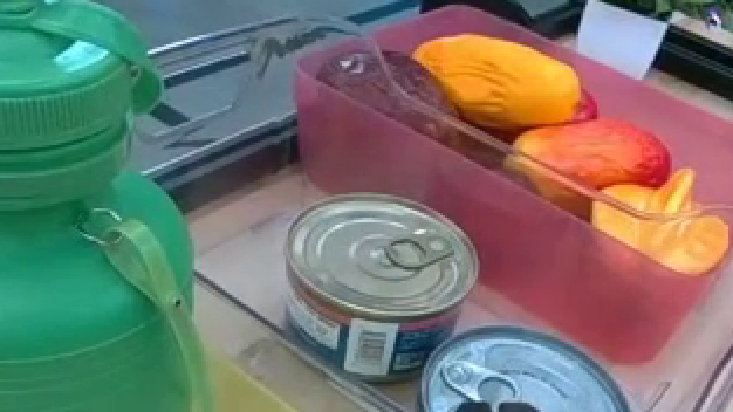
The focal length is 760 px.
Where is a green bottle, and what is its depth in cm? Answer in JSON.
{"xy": [19, 275], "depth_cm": 15.6}
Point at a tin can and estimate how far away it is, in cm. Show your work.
Position in the image: (385, 268)
Endpoints: (285, 244), (456, 321)
Span in the image = √((456 − 285)² + (321 − 244)²) = 188 px
Actual span ≈ 8.1 cm
Distance = focal length × actual span ÷ span in the image = 760 × 8.1 ÷ 188 = 32.7 cm
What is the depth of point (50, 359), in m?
0.159
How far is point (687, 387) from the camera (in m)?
0.382
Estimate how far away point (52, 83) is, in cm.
13.7
